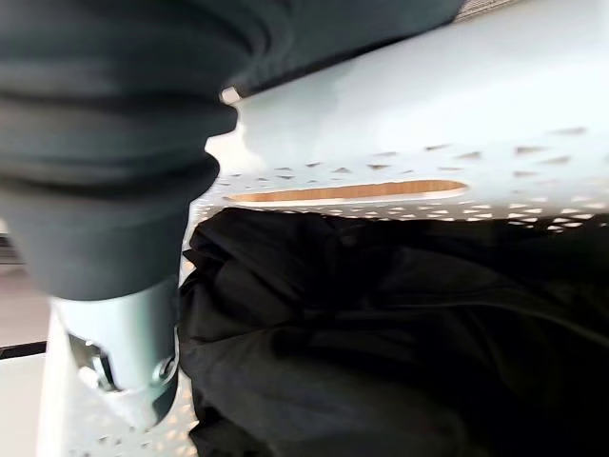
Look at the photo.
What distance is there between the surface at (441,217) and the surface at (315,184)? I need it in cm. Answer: Measured in 3D, the distance from the surface at (441,217) to the surface at (315,184) is 7.7 centimeters.
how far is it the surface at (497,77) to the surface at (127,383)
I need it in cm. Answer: Straight-line distance, the surface at (497,77) to the surface at (127,383): 10.4 centimeters.
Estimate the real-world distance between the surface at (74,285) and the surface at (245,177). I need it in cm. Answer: Measured point to point, the surface at (74,285) and the surface at (245,177) are 6.2 centimeters apart.
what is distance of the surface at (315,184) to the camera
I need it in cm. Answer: Along the camera's viewing axis, the surface at (315,184) is 10.4 centimeters out.
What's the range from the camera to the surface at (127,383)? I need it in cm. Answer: The surface at (127,383) has a depth from the camera of 8.0 centimeters.
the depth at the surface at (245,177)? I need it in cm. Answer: The image puts the surface at (245,177) at a depth of 10.6 centimeters.
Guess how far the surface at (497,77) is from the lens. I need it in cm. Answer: The surface at (497,77) lies at roughly 4.9 centimeters from the camera.
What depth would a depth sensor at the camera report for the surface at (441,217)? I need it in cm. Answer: The distance between the lens and the surface at (441,217) is 14.6 centimeters.
